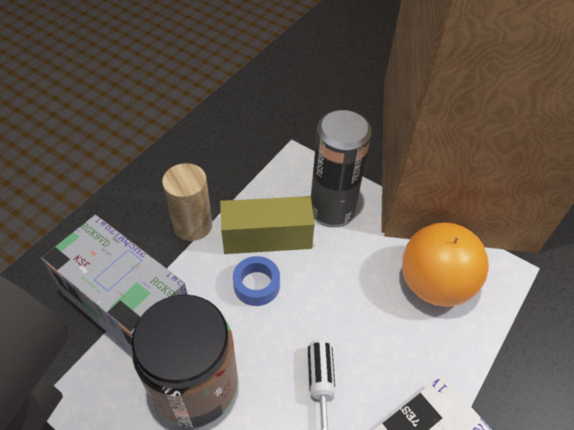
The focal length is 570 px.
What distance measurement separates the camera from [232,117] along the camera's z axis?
29.30 inches

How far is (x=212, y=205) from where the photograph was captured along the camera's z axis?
0.657 meters

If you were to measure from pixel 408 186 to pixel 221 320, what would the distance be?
235 mm

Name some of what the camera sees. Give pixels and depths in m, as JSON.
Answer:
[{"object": "box", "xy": [110, 277], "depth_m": 0.516}, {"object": "cylinder", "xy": [188, 201], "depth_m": 0.571}, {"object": "block", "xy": [267, 224], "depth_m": 0.586}]

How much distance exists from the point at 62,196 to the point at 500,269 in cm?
139.7

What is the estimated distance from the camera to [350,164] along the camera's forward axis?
1.826 feet

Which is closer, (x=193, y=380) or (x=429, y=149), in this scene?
(x=193, y=380)

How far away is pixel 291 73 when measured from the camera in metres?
0.799

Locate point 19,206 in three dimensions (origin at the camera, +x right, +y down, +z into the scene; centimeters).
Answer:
(-78.3, -2.6, 165.6)

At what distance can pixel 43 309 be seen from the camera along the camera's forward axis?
0.686 feet

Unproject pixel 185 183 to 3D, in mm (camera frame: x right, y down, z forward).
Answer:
(-103, -32, 573)

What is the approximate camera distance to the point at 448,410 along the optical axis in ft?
1.649

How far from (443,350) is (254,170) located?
0.983 ft

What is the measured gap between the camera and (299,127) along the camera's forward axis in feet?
2.416

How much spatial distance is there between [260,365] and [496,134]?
0.304 meters

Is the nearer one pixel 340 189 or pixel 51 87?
pixel 340 189

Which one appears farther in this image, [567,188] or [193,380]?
[567,188]

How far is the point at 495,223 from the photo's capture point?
59.6cm
